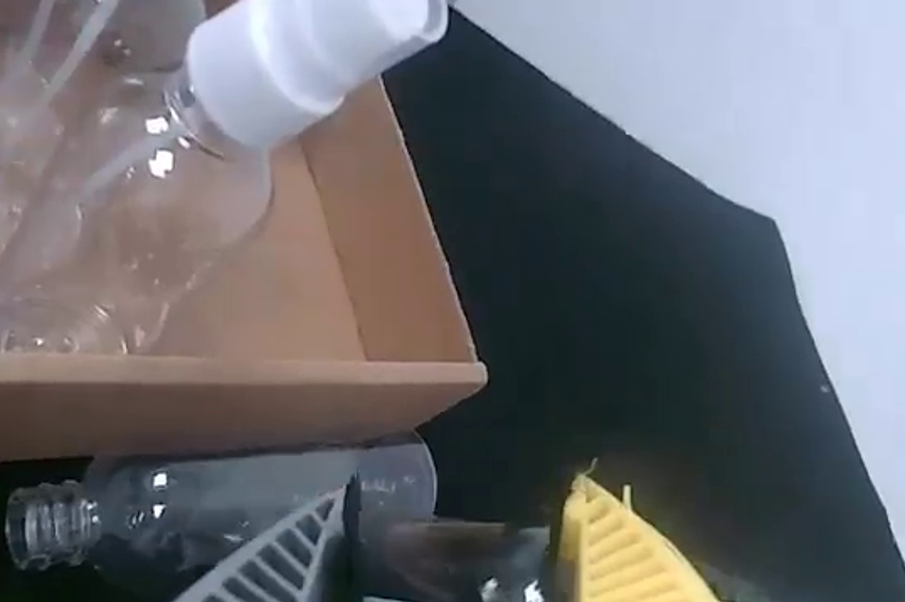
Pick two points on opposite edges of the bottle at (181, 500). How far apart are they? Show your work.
Physical size ~ 3.2 cm
Endpoints: (180, 459), (185, 570)
Size in pixels = sqrt((185 - 180)**2 + (570 - 459)**2) = 111 px
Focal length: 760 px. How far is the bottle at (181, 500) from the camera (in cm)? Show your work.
Distance from the camera = focal length * physical size / size in pixels = 760 * 3.2 / 111 = 21.9 cm
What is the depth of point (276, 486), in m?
0.234
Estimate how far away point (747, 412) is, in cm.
50.1
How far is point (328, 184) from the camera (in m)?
0.309
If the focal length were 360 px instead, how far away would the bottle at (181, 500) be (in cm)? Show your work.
Distance from the camera = focal length * physical size / size in pixels = 360 * 3.2 / 111 = 10.4 cm
